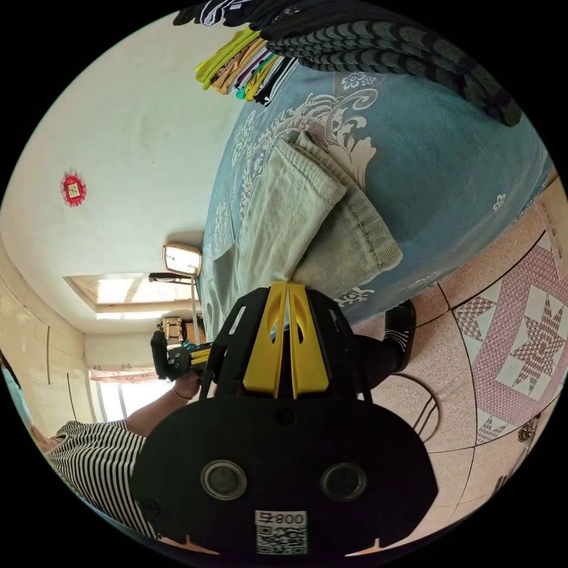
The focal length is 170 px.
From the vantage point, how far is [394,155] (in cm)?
9.6

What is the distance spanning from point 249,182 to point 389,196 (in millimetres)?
393

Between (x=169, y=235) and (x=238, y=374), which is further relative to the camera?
(x=169, y=235)

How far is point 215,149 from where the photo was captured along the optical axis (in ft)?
2.301

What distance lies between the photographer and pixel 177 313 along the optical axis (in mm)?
2325

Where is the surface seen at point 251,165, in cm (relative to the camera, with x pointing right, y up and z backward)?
(-9.6, 34.2, -38.3)

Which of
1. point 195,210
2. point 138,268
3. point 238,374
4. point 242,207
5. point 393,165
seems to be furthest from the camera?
point 138,268

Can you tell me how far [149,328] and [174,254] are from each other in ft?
7.824

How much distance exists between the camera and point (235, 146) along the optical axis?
1.797 feet

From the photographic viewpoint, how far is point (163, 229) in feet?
3.404

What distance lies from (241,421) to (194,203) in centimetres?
127.6

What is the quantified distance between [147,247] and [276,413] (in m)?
1.660

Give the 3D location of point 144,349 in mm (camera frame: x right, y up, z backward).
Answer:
(-2821, -1210, -2440)

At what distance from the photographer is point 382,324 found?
2.136 ft

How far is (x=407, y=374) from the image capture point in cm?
53.5

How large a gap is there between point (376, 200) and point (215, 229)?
0.847m

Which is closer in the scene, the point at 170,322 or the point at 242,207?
the point at 242,207

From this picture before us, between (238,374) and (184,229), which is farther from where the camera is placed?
(184,229)

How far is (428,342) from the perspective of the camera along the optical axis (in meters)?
0.479

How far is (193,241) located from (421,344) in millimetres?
1665

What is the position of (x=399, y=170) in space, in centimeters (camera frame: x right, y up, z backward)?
(9.5, 9.9, -9.9)

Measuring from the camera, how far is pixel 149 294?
1.830 metres

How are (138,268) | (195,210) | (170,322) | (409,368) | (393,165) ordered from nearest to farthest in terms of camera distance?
(393,165) → (409,368) → (195,210) → (138,268) → (170,322)
